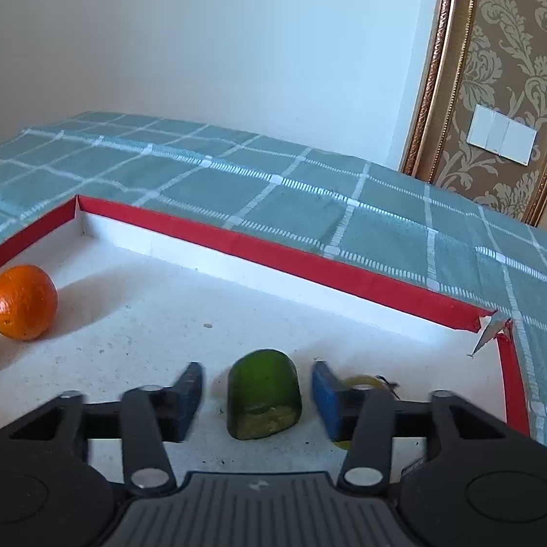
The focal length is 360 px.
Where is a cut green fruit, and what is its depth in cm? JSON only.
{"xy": [265, 397], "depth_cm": 14.2}
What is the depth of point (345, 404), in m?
0.09
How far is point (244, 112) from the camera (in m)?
0.74
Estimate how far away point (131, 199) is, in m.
0.33
